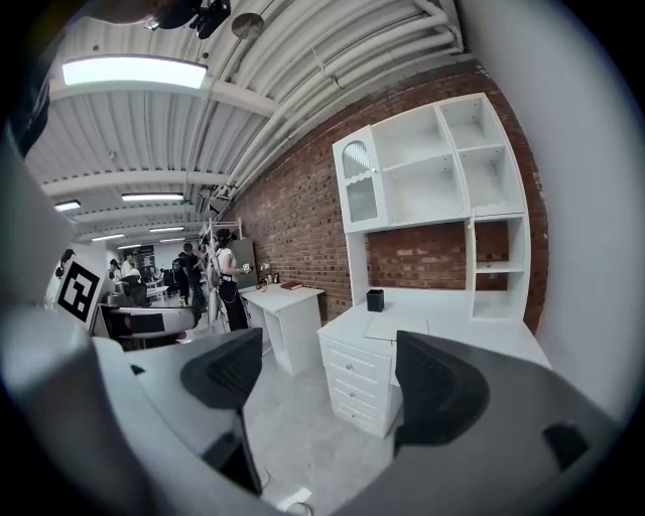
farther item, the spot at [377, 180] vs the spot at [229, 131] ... The spot at [229, 131].
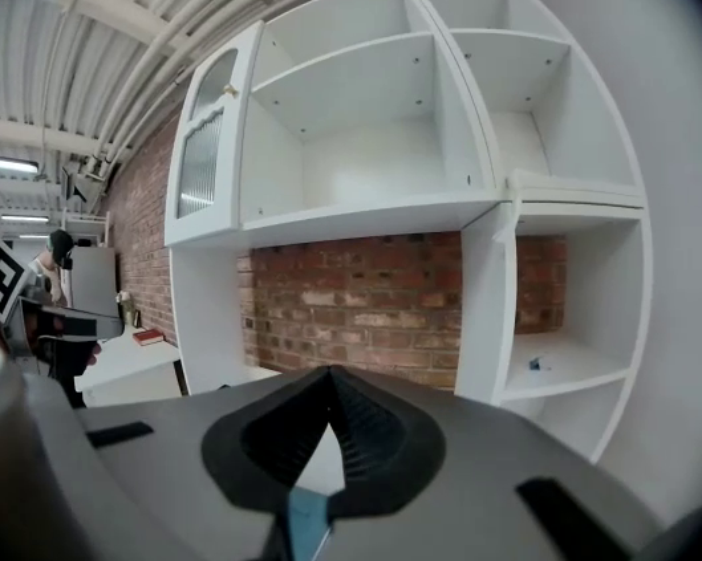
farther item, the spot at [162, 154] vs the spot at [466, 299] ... The spot at [162, 154].
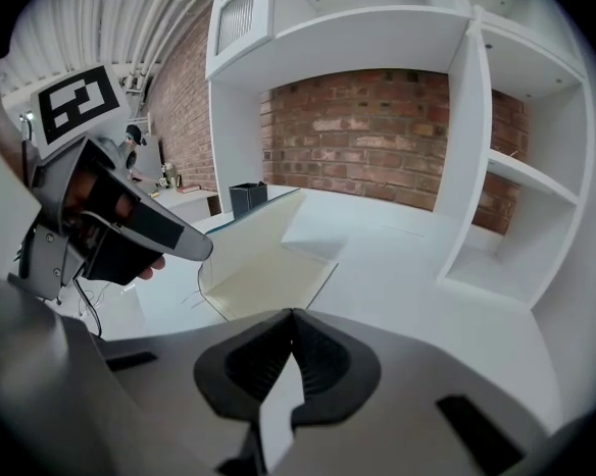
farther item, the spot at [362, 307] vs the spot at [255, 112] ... The spot at [255, 112].
